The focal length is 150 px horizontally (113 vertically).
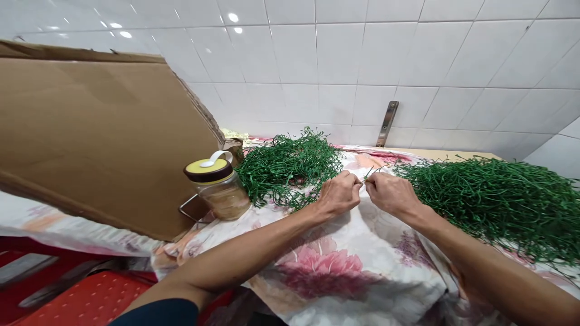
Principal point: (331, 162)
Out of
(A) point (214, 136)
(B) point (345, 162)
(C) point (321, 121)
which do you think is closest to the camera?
(A) point (214, 136)

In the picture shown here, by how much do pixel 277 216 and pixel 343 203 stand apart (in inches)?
7.13

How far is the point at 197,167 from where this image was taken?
0.809 feet

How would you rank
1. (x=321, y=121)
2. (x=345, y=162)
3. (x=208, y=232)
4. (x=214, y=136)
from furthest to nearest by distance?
(x=321, y=121) → (x=345, y=162) → (x=214, y=136) → (x=208, y=232)

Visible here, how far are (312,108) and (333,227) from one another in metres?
0.583

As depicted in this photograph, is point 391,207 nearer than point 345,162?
Yes

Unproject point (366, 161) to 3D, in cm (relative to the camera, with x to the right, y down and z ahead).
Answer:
(13.3, -0.6, 56.2)

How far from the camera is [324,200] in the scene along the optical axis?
287 millimetres

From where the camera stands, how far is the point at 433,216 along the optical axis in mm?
253

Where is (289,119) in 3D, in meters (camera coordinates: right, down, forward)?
(-0.195, -0.264, 0.675)

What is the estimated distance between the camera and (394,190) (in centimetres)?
27.1

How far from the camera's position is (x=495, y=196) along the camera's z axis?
12.19 inches

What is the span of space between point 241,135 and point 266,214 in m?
0.601

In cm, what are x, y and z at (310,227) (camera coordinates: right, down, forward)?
(-3.9, 15.2, 26.2)

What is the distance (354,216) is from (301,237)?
13.2 centimetres

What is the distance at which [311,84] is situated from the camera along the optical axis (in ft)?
1.817

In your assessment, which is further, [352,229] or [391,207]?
[352,229]

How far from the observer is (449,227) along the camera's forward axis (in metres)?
0.242

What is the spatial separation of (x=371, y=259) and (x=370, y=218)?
98mm

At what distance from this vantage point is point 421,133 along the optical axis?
0.663 meters

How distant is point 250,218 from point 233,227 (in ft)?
0.120

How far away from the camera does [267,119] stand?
692 millimetres

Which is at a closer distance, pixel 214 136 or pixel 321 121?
pixel 214 136
